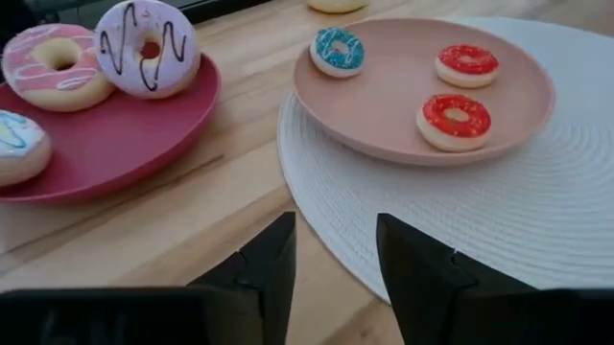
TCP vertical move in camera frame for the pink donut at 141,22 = up
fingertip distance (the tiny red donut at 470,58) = 23.3 cm
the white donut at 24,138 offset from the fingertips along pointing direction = 10.7 cm
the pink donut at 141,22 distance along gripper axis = 18.7 cm
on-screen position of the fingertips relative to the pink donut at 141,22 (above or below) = below
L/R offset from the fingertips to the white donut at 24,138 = left by 20.3 cm
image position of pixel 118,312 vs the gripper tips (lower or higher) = lower
